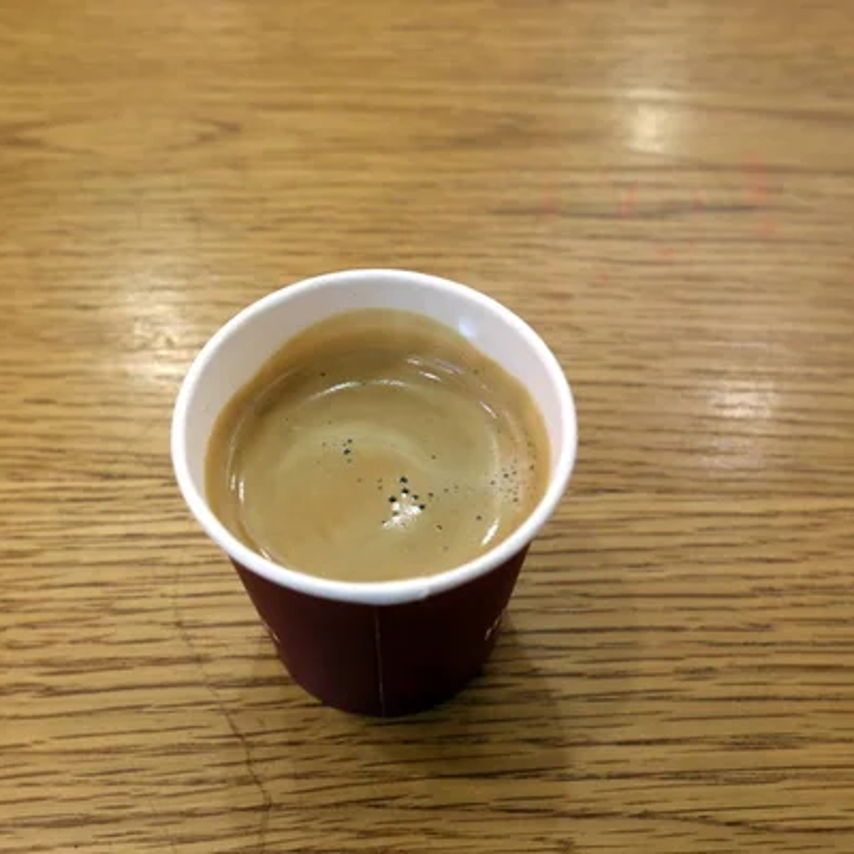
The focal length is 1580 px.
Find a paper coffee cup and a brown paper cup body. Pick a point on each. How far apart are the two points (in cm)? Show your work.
Paper coffee cup: at (376, 615), depth ≈ 28.3 cm
Brown paper cup body: at (385, 641), depth ≈ 29.3 cm
Difference across the image ≈ 0.6 cm
Depth difference = 29.3 - 28.3 = 1.0 cm
Straight-line distance = √(difference across the image² + depth difference²) = √(0.6² + 1.0²) = 1.2 cm
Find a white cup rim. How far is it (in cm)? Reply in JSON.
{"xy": [376, 586], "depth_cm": 27.3}
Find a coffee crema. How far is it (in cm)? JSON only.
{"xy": [376, 451], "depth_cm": 32.7}
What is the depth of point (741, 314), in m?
0.389
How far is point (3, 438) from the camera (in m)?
0.365
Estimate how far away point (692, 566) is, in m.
0.345
